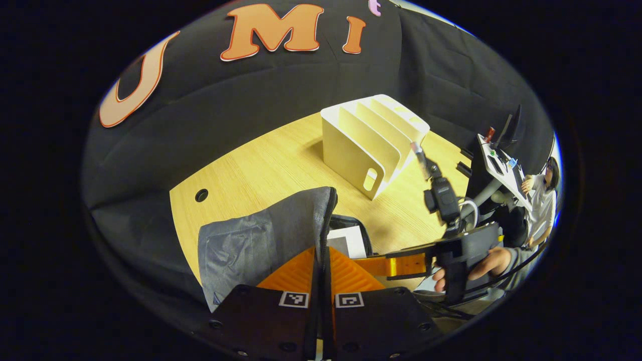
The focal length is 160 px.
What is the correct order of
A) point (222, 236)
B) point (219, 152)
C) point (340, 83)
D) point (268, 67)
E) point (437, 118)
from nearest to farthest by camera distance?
point (222, 236) < point (268, 67) < point (219, 152) < point (340, 83) < point (437, 118)

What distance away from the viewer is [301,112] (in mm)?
665

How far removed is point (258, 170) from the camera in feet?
1.642

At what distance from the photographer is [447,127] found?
894 millimetres

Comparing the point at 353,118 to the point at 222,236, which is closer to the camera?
the point at 222,236

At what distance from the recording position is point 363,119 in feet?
1.567

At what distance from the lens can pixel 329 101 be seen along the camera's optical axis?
0.713 metres

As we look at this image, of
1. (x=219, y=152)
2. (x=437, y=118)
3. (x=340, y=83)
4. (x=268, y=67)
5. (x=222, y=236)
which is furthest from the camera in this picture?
(x=437, y=118)

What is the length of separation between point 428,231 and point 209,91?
800mm

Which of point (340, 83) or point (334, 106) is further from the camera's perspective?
point (340, 83)

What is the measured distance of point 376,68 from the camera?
2.280 feet

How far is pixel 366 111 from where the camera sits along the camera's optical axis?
45.4 cm

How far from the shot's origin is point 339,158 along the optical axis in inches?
17.10

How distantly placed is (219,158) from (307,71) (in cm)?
53.0

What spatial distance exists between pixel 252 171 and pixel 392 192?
0.452 metres

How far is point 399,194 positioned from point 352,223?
0.201 meters

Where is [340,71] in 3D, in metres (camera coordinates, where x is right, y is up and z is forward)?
(0.103, 0.614, 0.587)

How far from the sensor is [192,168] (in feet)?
1.573

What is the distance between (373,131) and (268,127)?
1.440 ft

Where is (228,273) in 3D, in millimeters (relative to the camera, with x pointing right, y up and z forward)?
(-194, -216, 251)

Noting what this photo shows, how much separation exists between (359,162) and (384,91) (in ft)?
3.203

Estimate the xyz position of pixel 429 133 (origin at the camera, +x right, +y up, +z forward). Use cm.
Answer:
(58.4, 30.5, 66.4)

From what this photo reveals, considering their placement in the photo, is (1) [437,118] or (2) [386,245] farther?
(1) [437,118]
